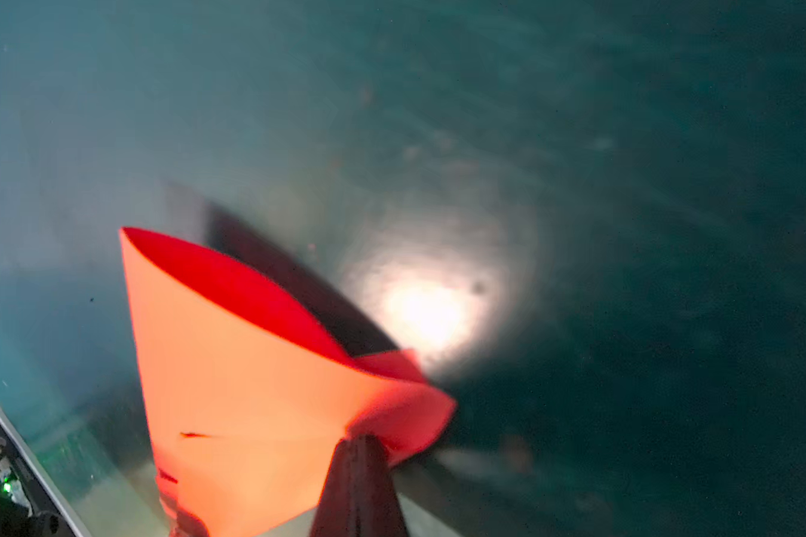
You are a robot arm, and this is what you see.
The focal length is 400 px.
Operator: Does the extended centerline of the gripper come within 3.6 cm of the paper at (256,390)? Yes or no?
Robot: Yes
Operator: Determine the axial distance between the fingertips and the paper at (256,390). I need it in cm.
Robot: 0.8
